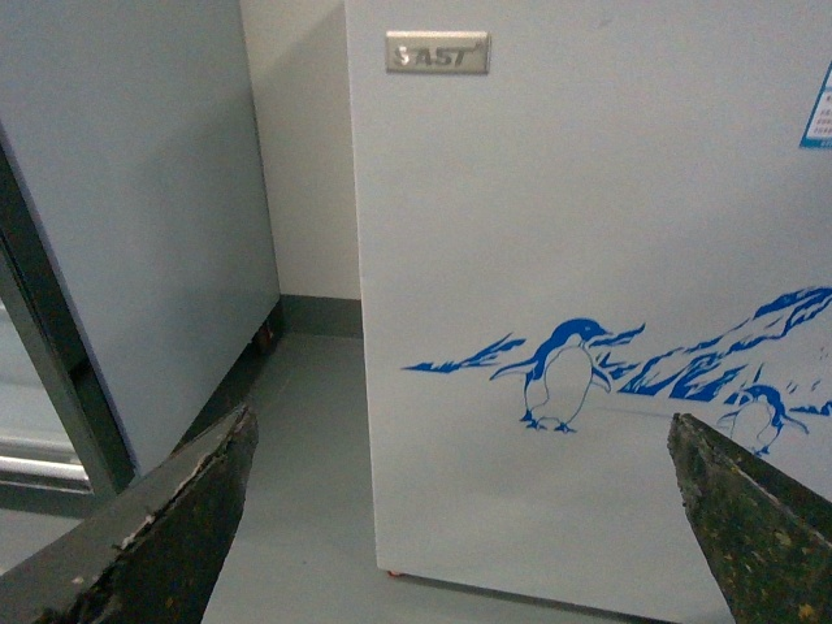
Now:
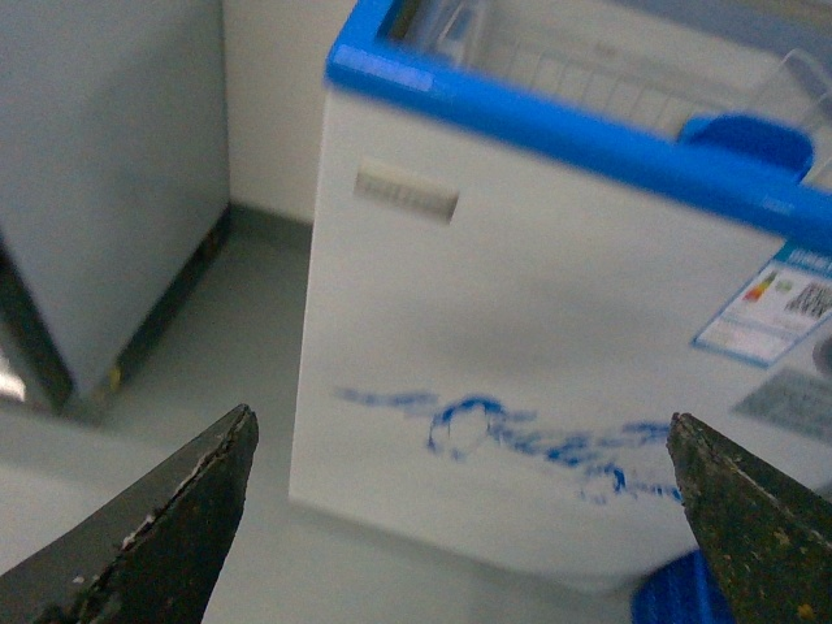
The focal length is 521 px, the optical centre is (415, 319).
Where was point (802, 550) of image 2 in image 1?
on the gripper
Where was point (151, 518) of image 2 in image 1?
on the gripper
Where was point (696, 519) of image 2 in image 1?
on the gripper
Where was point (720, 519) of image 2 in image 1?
on the gripper
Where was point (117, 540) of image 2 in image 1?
on the gripper
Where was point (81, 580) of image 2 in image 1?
on the gripper
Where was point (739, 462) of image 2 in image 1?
on the gripper
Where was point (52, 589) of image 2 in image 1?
on the gripper
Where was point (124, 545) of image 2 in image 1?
on the gripper
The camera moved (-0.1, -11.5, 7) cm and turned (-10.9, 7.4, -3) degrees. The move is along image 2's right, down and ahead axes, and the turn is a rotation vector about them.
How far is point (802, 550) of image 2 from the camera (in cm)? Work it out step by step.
Same point in image 1: it moves with the camera, so can't triangulate
Estimated depth ~ 7.0 cm
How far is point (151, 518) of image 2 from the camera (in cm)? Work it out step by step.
Same point in image 1: it moves with the camera, so can't triangulate
Estimated depth ~ 6.9 cm
